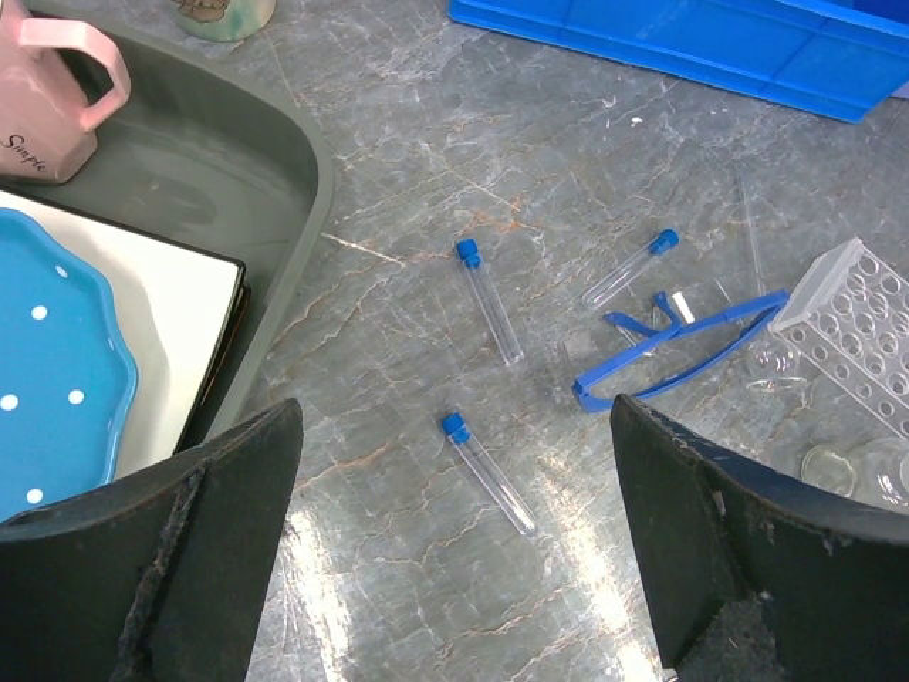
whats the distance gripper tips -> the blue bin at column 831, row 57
It's 0.404 meters.
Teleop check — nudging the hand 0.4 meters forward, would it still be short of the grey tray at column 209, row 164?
No
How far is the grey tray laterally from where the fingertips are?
0.163 meters to the left, roughly.
